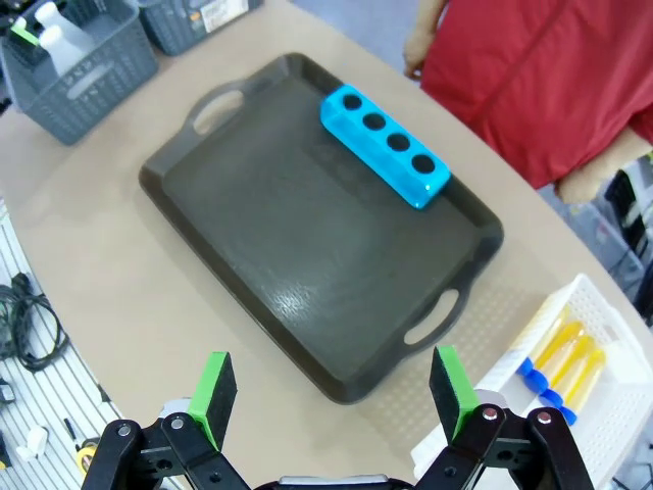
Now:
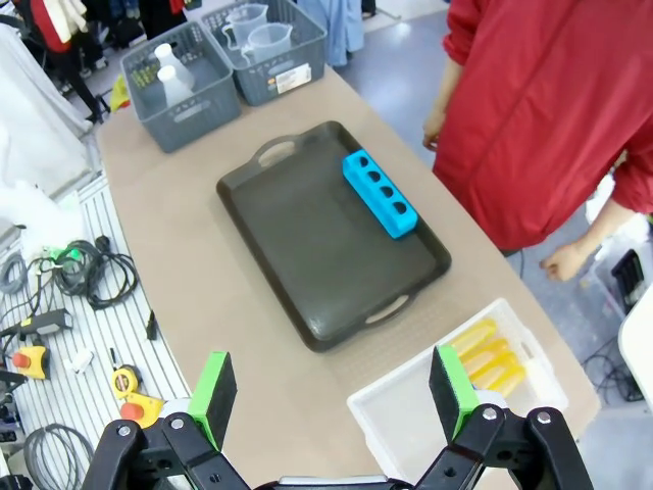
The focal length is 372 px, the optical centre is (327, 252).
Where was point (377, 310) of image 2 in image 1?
[416, 320]
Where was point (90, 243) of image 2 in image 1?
[7, 287]
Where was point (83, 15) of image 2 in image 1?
out of view
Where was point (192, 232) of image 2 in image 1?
[119, 252]
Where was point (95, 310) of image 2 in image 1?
[34, 373]
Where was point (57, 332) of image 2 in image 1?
[2, 409]
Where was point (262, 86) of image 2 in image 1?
[184, 26]
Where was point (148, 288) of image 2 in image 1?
[80, 347]
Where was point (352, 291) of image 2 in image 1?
[375, 298]
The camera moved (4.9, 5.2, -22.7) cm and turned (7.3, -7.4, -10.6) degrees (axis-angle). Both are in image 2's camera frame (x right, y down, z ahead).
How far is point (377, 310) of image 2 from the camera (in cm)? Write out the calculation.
In image 1: (416, 320)
Lens distortion: small
Without the rotation = (416, 320) rotated by (-7.3, 7.4, 10.6) degrees = (453, 395)
Shift in y = 395 - 310 = 85 px
Pixels from centre = 395 - 252 = 143 px
Depth = (focal length × move down - pixels from centre × move ahead) / shift = (372 × 5.2 - 143 × (-22.7)) / 85 = (1934.4 - (-3246.1)) / 85 = 5180.5 / 85 = 60.9 cm
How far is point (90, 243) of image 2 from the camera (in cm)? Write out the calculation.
In image 1: (7, 287)
Lens distortion: too large to triangulate
Depth ≈ 82.8 cm
